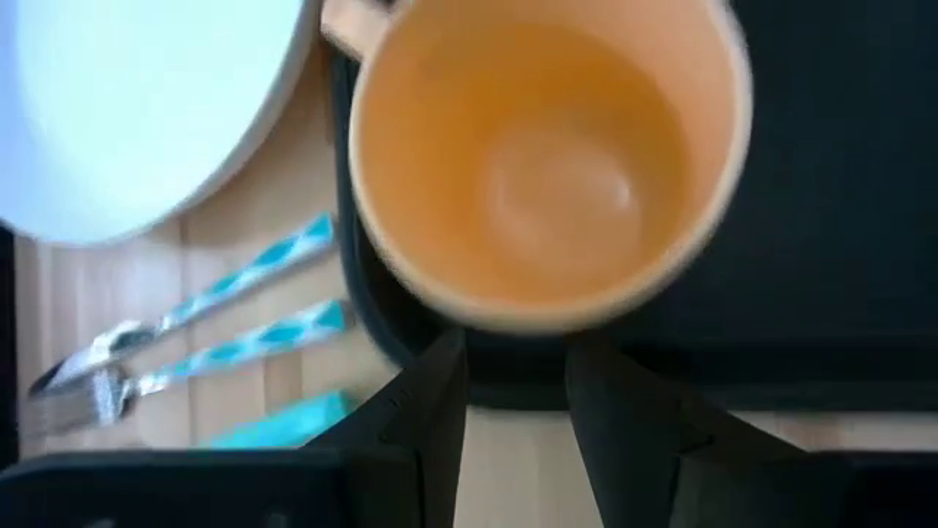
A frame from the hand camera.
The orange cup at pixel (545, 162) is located 0.065 metres from the end effector's fingertips.
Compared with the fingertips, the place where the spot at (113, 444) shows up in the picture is lower.
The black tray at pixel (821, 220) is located 0.126 metres from the end effector's fingertips.
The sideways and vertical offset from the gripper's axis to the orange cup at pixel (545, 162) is 0.012 metres right and 0.036 metres up.
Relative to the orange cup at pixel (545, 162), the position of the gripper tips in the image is lower.
